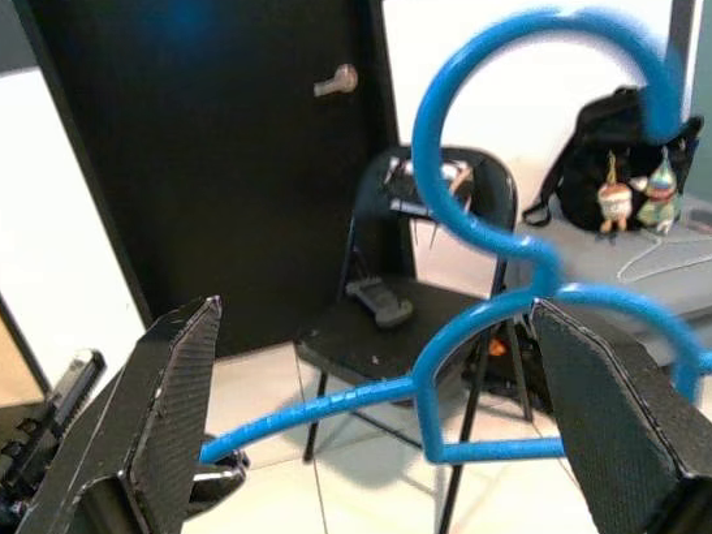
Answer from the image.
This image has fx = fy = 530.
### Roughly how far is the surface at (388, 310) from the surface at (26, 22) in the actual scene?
99.6 centimetres

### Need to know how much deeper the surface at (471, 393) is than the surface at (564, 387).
96.5 centimetres

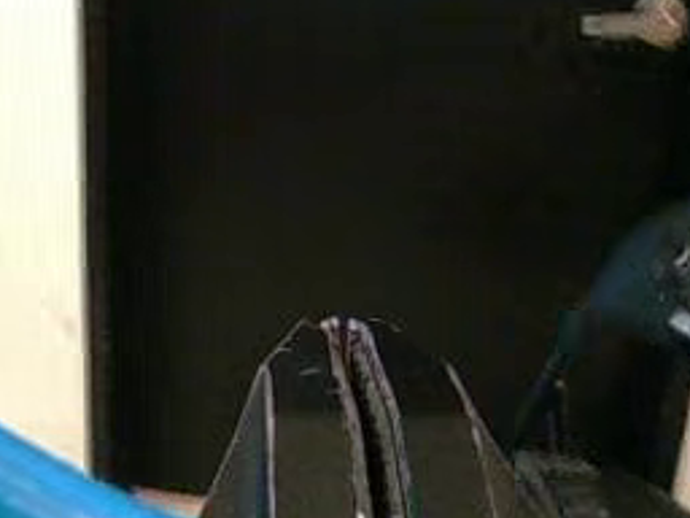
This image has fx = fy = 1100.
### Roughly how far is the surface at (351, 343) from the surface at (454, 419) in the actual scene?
1.3 centimetres

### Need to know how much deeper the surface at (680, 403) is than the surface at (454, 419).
130.6 centimetres

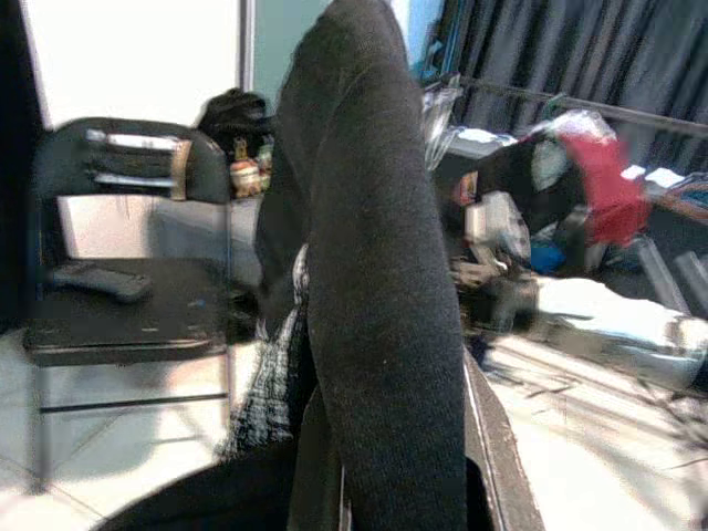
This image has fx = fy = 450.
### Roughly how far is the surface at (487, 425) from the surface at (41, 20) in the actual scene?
124.2 centimetres

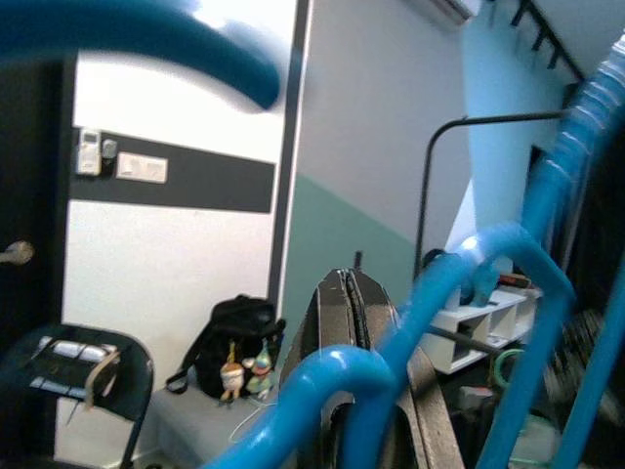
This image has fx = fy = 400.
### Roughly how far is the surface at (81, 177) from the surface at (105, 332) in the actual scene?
48.0 centimetres

